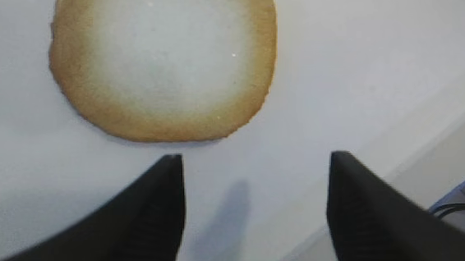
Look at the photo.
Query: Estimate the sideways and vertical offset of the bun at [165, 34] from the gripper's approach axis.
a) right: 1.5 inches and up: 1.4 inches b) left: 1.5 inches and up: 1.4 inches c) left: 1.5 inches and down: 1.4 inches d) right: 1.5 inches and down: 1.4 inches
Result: b
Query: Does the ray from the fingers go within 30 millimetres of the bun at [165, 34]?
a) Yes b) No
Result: b
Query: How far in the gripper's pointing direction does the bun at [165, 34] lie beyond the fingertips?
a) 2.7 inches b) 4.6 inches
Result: a
